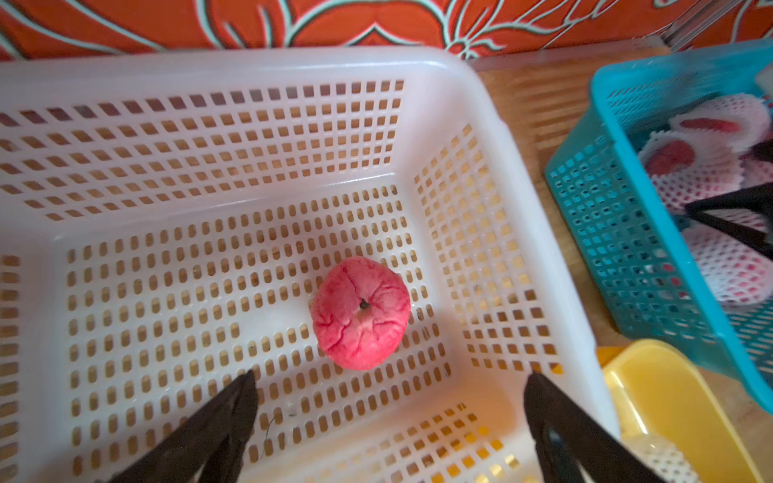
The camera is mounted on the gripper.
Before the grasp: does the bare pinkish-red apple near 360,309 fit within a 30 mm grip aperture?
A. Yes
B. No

B. No

